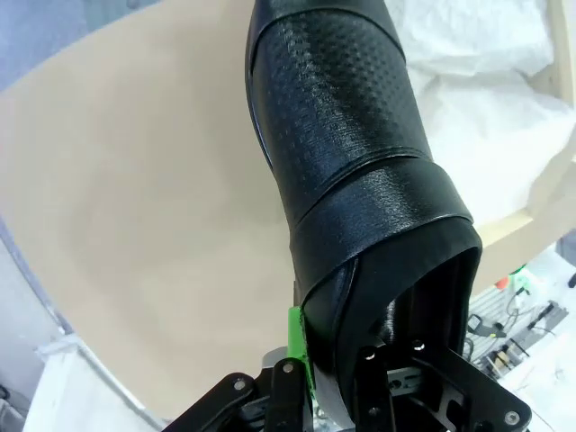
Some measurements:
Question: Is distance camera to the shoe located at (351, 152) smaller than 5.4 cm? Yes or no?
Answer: No.

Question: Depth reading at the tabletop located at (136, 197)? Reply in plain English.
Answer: 34.9 cm or so.

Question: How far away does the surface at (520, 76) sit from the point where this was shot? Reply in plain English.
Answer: Maybe 30.0 cm.

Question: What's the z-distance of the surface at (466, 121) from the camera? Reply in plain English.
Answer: The depth is 33.2 cm.

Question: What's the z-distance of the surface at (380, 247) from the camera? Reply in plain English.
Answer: The surface at (380, 247) sits about 9.4 cm away.

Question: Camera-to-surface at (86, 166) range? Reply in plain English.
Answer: Depth: 31.6 cm.

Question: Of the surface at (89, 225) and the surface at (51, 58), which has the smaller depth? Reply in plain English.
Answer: The surface at (51, 58), it seems.

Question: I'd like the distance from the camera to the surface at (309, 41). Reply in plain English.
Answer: Its depth is about 11.5 cm.

